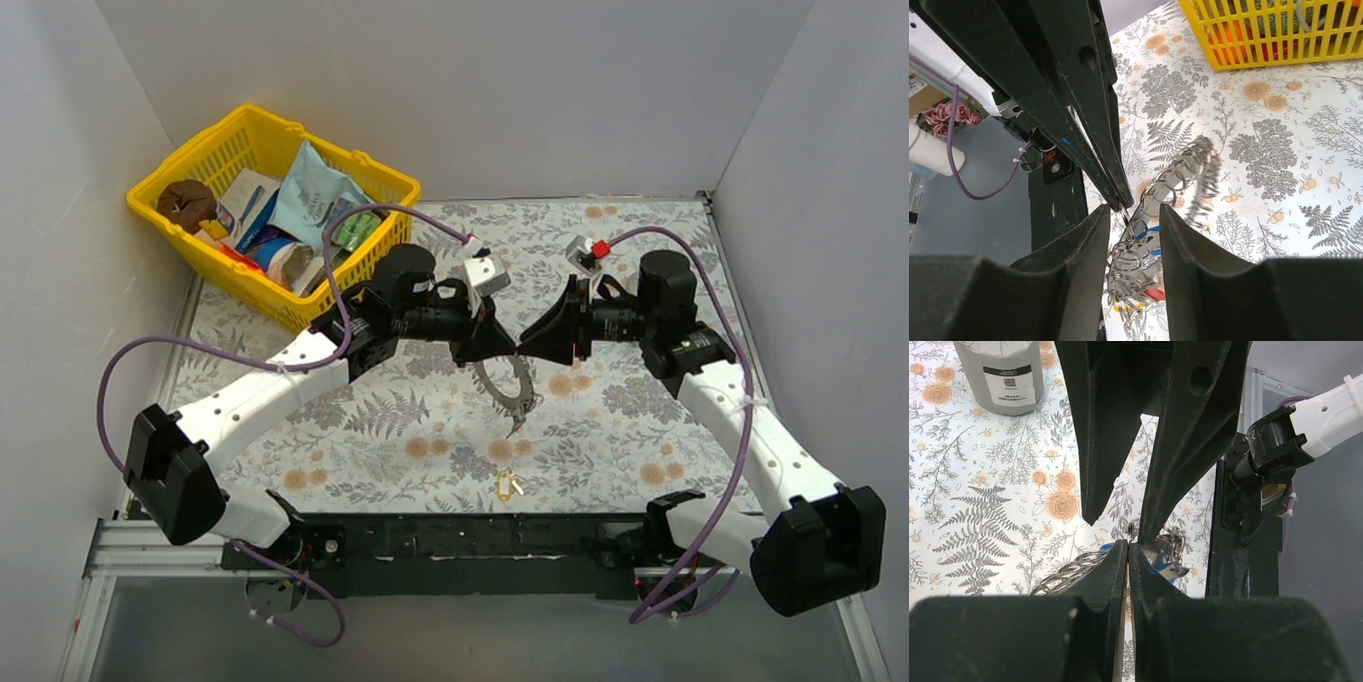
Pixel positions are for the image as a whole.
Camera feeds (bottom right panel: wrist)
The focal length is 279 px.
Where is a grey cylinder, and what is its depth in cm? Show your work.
Pixel: (1000, 377)
Opposite edges: (966, 378), (1042, 378)
Span in the image = 1042 - 966 = 76 px
True span ≈ 10.4 cm
Distance from the camera = focal length * true span / span in the image = 279 * 10.4 / 76 = 38.2 cm
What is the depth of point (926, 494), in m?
0.372
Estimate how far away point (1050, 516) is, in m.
0.400
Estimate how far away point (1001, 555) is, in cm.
36.7
